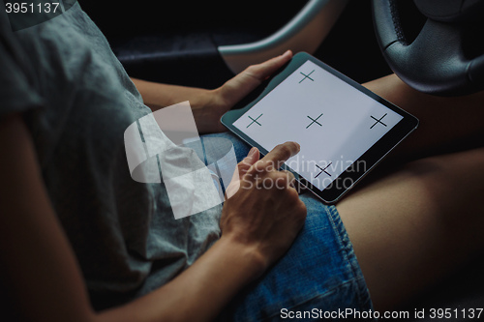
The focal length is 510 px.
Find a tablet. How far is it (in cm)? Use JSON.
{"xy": [321, 126], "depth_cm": 69.9}
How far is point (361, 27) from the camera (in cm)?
94.8
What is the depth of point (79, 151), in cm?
46.4
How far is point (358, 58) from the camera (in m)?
0.98
